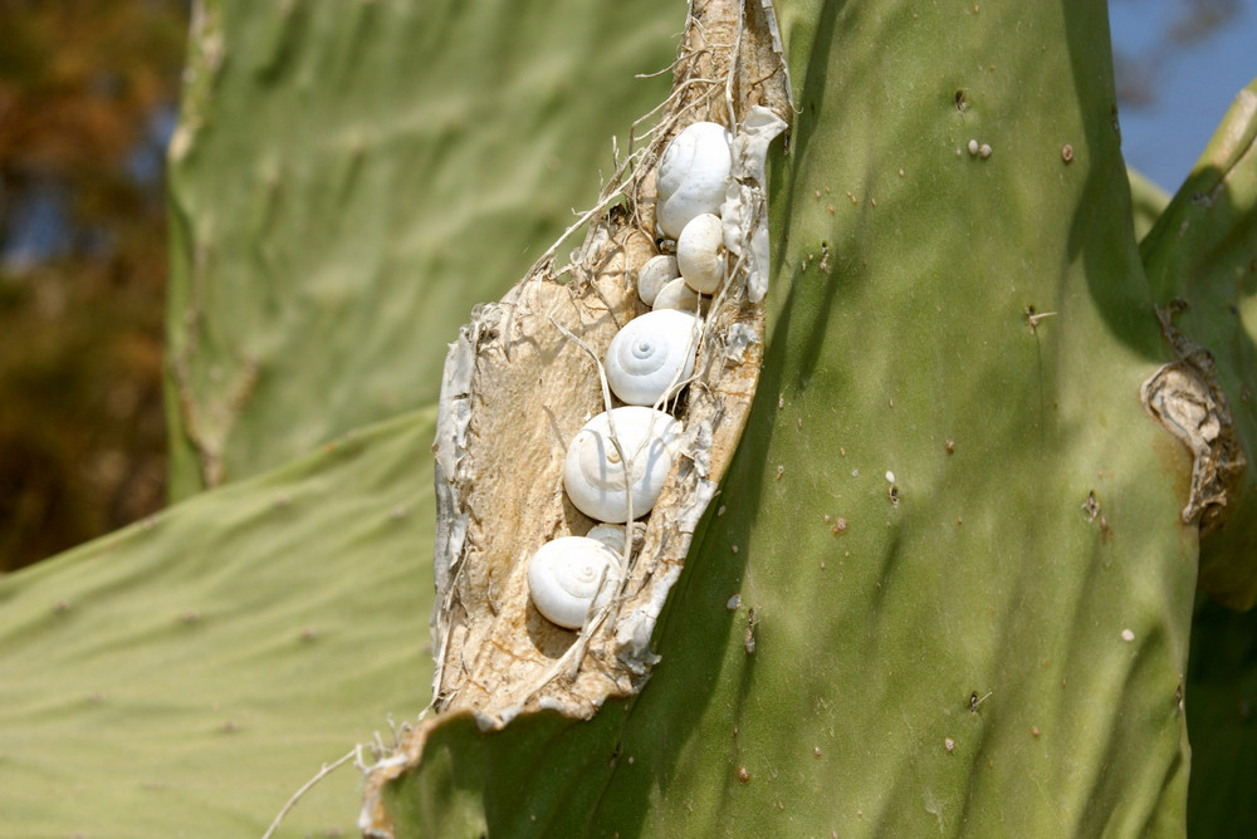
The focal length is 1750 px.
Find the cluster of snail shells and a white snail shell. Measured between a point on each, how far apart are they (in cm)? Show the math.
Cluster of snail shells: at (641, 386), depth ≈ 23.4 cm
White snail shell: at (609, 466), depth ≈ 22.7 cm
Offset in the image plane ≈ 1.1 cm
Depth offset = 23.4 - 22.7 = 0.7 cm
Distance = √(offset in the image plane² + depth offset²) = √(1.1² + 0.7²) = 1.3 cm
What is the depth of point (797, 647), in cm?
22.8
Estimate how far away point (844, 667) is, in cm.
23.3
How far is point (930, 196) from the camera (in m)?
0.239
